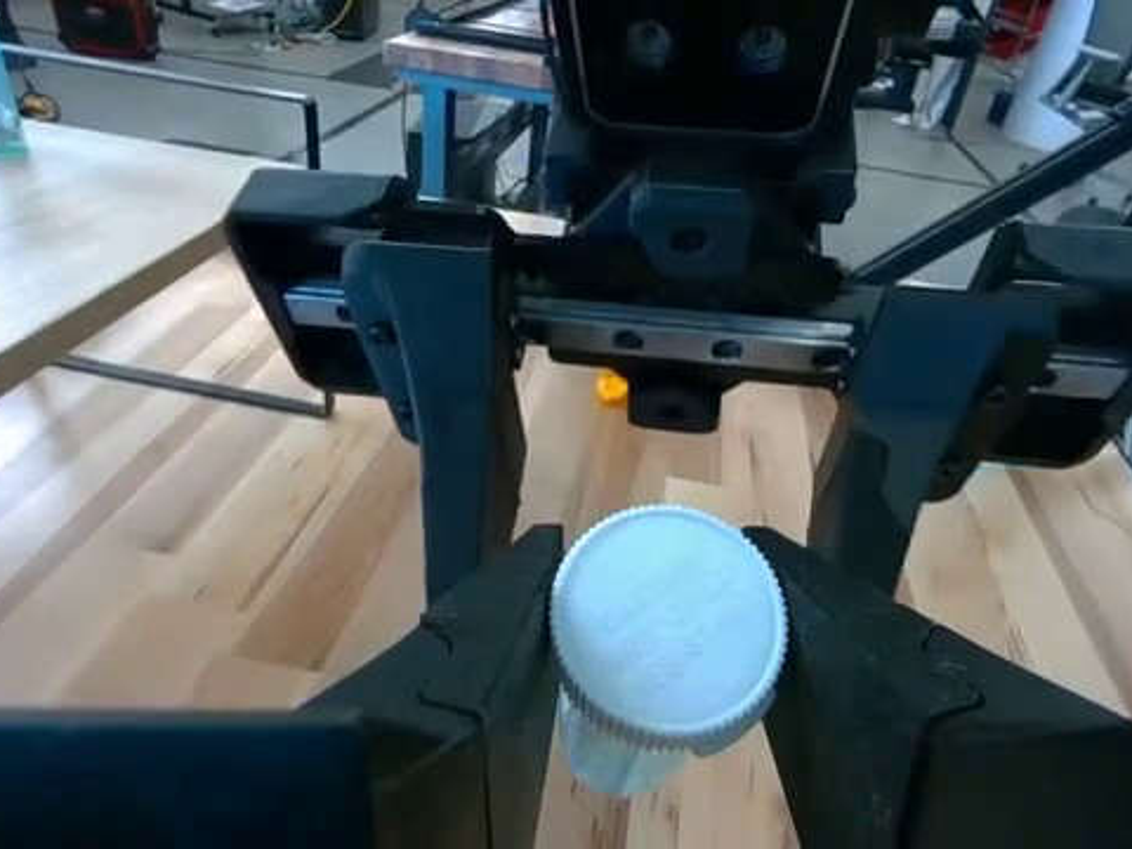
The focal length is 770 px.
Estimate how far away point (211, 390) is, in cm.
46.5
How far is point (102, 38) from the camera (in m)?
3.91
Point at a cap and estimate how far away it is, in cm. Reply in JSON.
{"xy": [666, 609], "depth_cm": 8.6}
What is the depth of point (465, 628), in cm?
7.2
